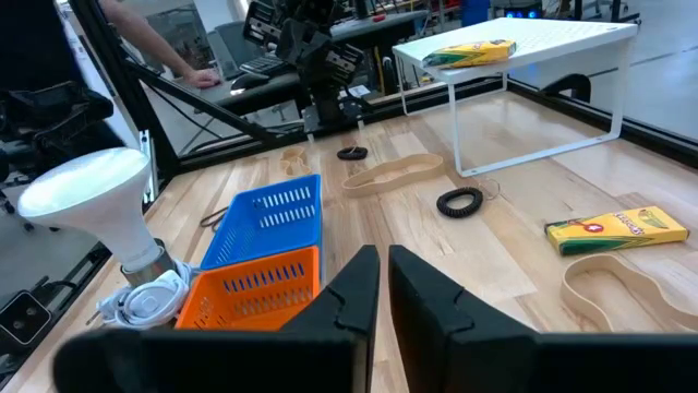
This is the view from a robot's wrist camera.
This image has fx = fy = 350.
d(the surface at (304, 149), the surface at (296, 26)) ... 0.246 metres.
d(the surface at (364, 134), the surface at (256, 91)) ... 0.512 metres.
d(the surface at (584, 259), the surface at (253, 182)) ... 0.498 metres.
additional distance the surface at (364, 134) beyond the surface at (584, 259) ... 0.406 metres.
